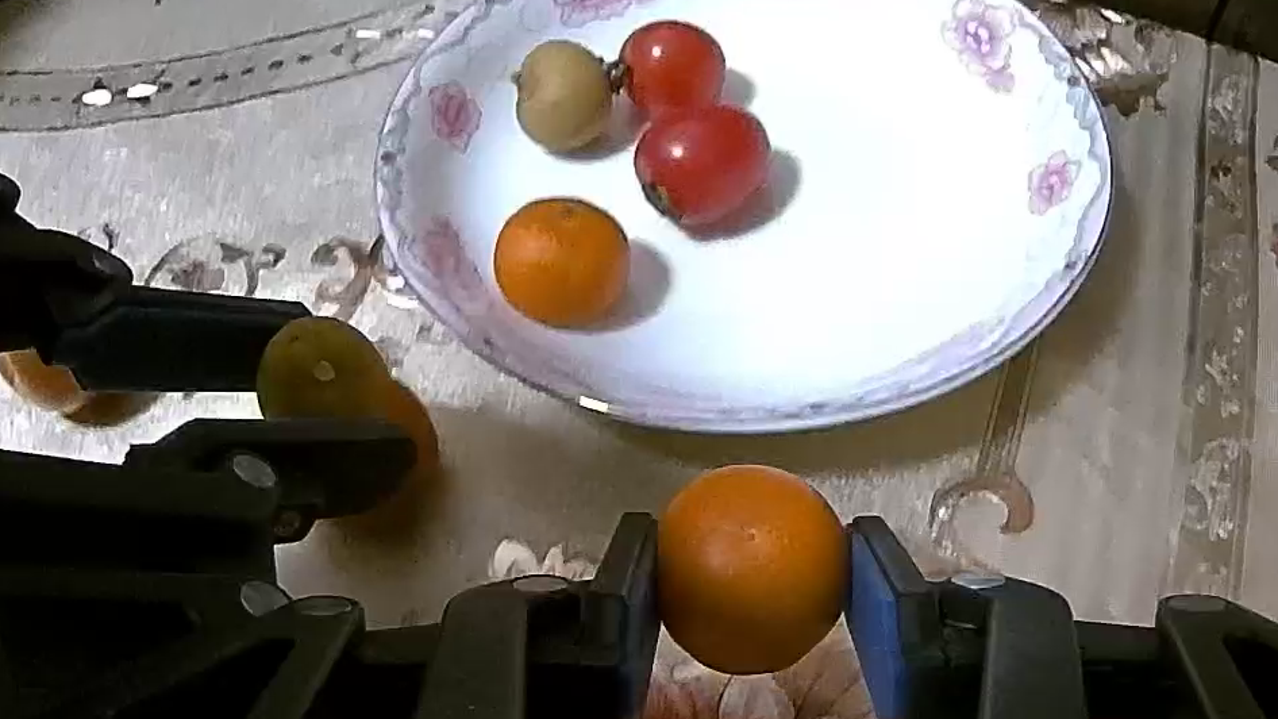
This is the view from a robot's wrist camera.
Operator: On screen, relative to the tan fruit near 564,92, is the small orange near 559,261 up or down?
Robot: Down.
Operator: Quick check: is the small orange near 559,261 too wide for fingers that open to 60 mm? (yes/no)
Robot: No.
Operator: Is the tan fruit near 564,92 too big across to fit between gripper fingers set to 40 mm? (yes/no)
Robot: No.
